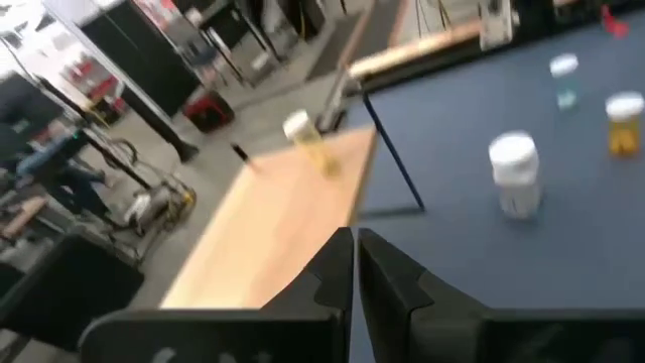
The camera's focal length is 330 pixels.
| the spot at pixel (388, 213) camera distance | 0.45 meters |
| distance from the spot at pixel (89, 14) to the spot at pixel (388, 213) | 4.66 meters |
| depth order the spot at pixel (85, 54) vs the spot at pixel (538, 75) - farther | The spot at pixel (85, 54) |
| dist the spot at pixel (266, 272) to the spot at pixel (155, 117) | 3.64 meters |
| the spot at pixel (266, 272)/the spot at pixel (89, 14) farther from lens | The spot at pixel (89, 14) |
